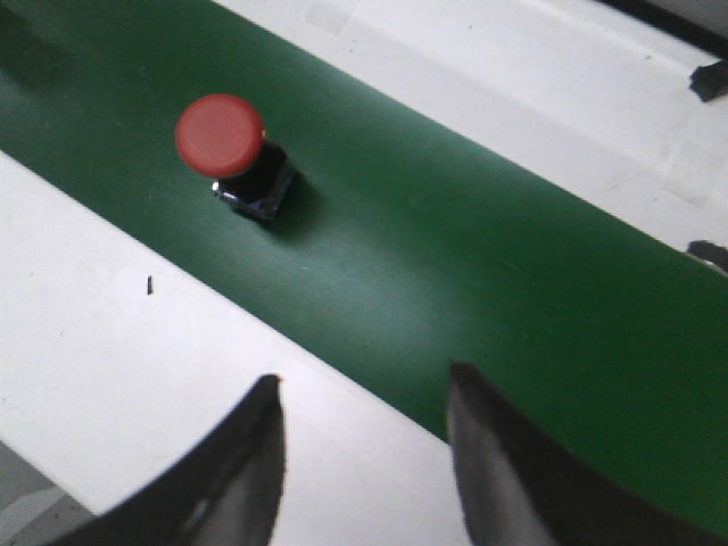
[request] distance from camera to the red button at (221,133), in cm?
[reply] Depth: 23.1 cm.
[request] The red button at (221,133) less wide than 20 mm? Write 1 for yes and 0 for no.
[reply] 0
